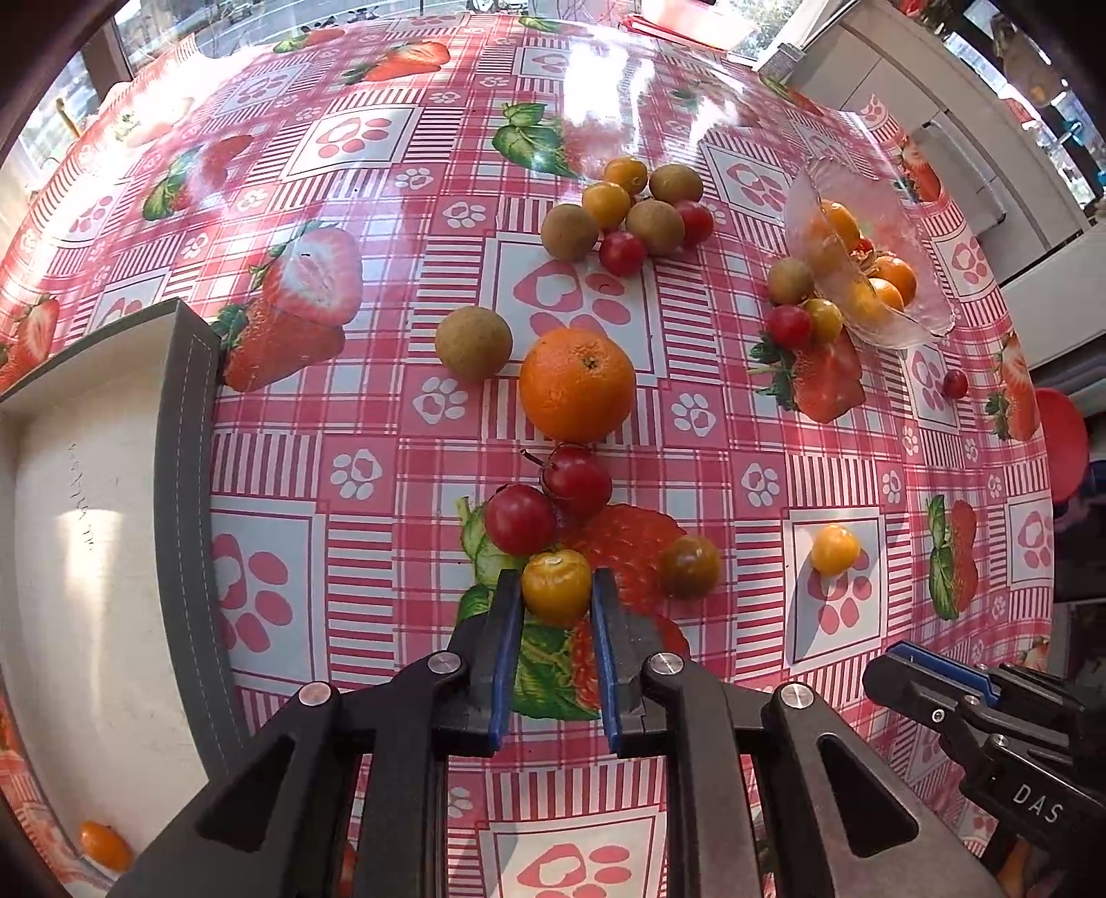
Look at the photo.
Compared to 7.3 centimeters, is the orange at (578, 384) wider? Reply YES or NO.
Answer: NO
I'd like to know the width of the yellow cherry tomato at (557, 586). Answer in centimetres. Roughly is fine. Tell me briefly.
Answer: Something like 2 centimeters.
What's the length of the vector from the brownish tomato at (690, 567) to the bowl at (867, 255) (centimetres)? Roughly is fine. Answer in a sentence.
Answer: They're about 21 centimeters apart.
